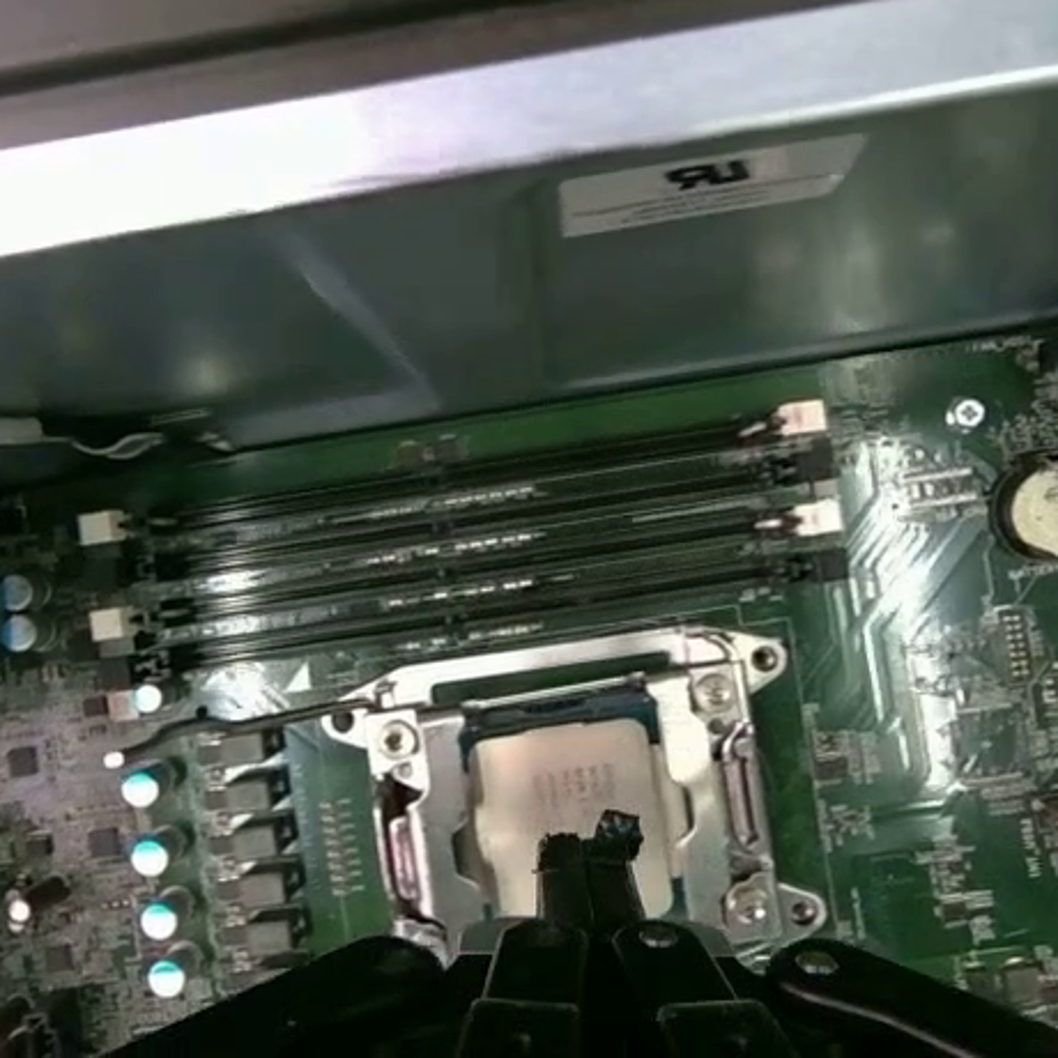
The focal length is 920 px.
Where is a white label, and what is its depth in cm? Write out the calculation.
Location: (803, 171)
Endpoints: (563, 209), (853, 161)
Size in pixels = sqrt((853 - 563)**2 + (209 - 161)**2) = 294 px
Physical size ~ 3.1 cm
Distance = focal length * physical size / size in pixels = 920 * 3.1 / 294 = 9.7 cm
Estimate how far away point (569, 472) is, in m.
0.206
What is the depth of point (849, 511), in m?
0.205
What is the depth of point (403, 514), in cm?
20.8
